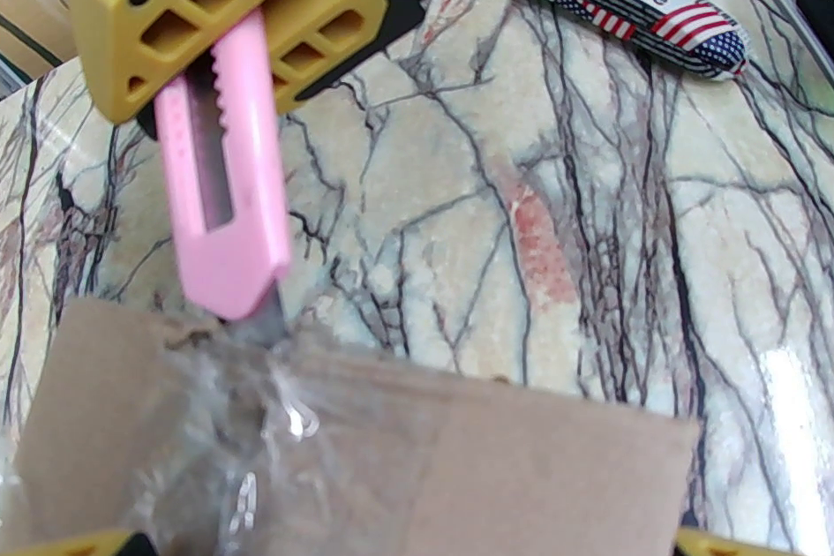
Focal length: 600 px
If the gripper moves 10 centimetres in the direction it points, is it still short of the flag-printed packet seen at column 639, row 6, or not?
yes
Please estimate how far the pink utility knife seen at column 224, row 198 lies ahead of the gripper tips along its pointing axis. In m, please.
about 0.046 metres
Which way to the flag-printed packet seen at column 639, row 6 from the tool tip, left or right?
right
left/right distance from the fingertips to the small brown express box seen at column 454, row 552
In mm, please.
right 13 millimetres
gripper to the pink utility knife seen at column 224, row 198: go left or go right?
left
